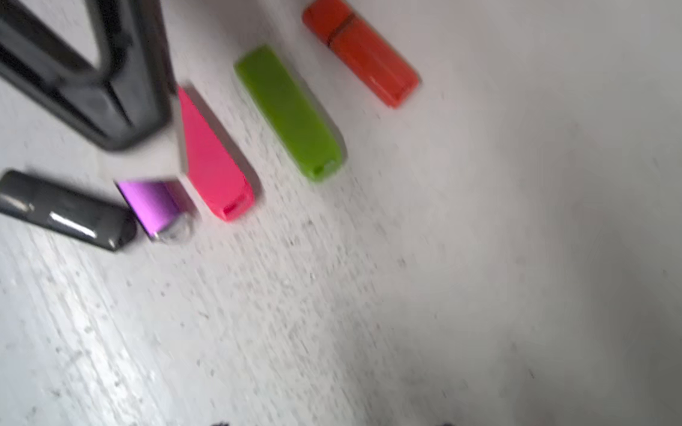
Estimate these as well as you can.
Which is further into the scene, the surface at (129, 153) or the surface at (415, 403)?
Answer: The surface at (415, 403) is deeper.
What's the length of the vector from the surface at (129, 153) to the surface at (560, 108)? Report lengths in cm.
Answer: Approximately 17.6 cm.
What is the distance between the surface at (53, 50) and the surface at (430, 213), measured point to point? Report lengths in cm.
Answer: Best guess: 13.6 cm.
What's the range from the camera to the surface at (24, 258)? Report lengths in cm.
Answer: Depth: 15.6 cm.
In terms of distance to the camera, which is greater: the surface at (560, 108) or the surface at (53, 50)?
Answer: The surface at (560, 108) is further.
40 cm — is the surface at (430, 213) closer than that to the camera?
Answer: yes
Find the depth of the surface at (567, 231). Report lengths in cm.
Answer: It's 17.5 cm away.
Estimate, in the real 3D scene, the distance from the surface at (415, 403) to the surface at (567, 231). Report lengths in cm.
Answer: Best guess: 9.3 cm.
